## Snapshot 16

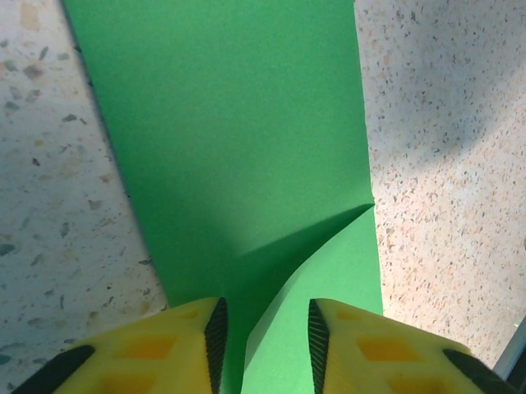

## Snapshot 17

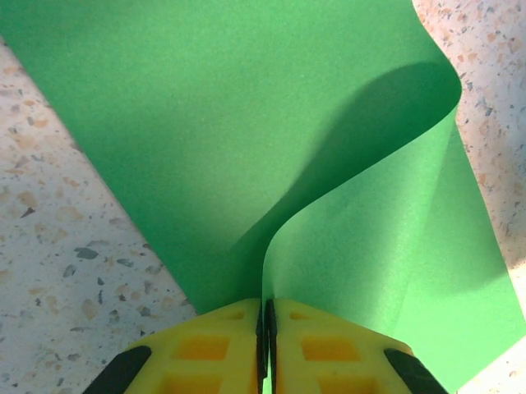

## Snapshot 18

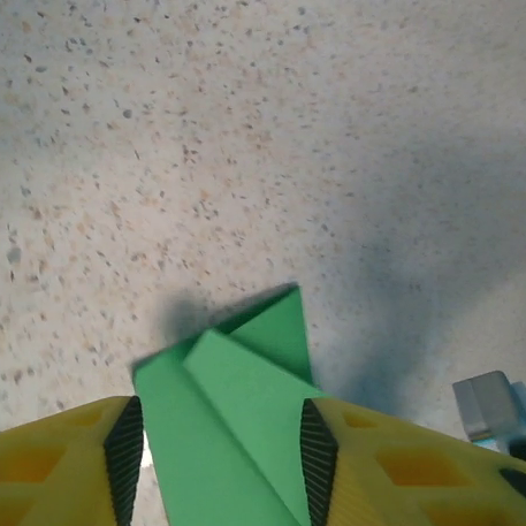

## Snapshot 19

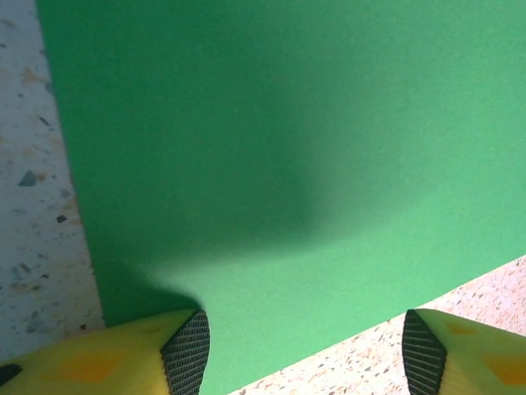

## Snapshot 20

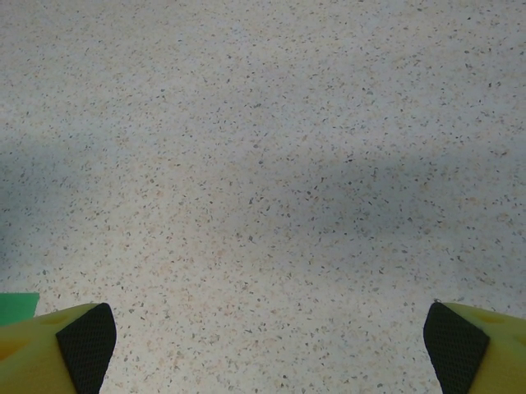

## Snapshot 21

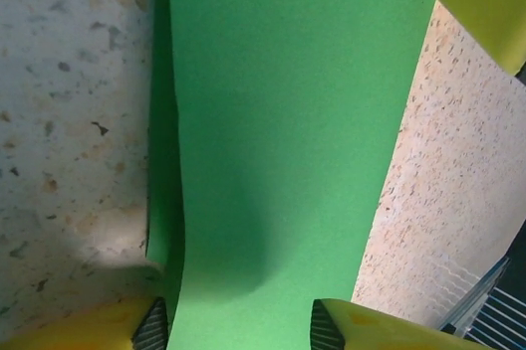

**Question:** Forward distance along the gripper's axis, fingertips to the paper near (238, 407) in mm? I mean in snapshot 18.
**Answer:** 74mm forward.

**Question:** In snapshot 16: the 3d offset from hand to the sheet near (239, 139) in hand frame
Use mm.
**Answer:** Approximately 9mm left, 43mm up and 32mm forward.

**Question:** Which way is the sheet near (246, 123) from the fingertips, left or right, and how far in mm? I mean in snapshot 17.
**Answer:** Close to 6mm left.

